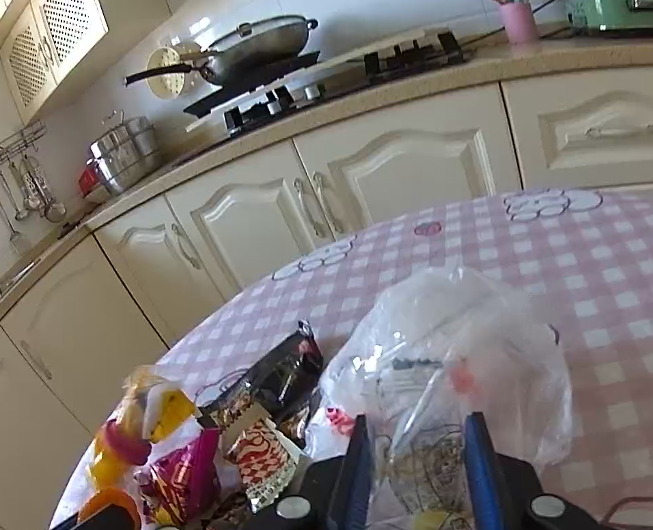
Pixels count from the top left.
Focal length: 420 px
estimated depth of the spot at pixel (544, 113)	610 millimetres
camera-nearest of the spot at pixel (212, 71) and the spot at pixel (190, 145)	The spot at pixel (212, 71)
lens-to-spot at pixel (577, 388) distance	153 millimetres
